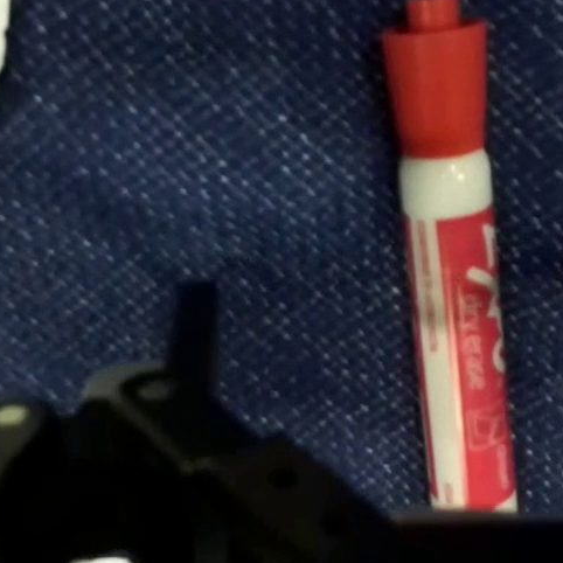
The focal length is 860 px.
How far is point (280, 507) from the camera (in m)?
0.088
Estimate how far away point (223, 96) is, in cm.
16.6
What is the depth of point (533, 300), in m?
0.177
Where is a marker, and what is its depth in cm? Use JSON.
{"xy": [437, 46], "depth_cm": 15.0}
